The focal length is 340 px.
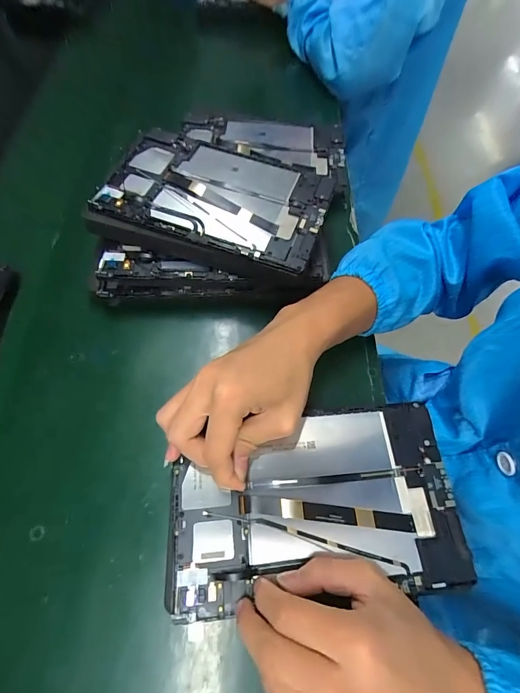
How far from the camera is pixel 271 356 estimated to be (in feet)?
0.894

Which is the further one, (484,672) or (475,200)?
(475,200)

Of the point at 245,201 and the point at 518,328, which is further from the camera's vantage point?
the point at 245,201

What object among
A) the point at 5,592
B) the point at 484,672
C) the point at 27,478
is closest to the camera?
the point at 484,672

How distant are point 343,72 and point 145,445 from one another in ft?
2.038

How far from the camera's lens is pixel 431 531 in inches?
11.16

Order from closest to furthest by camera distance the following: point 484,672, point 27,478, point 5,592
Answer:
point 484,672, point 5,592, point 27,478

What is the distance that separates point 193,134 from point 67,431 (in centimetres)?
44.1

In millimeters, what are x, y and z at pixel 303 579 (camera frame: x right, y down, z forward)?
(32, 172, 248)

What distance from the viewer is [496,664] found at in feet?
0.724

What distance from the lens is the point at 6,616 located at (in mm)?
262

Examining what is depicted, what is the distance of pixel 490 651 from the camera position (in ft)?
0.750

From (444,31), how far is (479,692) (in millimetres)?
877

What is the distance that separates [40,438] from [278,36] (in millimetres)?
844

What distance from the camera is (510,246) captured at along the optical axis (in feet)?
0.956

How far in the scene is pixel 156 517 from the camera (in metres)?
0.299

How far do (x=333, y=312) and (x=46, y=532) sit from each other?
1.030 feet

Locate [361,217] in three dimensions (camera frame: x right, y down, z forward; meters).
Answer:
(0.278, -0.356, 0.925)

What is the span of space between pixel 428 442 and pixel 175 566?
243 millimetres

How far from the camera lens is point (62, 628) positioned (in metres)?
0.259

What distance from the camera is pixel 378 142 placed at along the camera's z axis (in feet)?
2.528

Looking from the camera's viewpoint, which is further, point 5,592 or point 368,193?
point 368,193

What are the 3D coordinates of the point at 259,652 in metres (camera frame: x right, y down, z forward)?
(0.000, 0.186, 0.204)
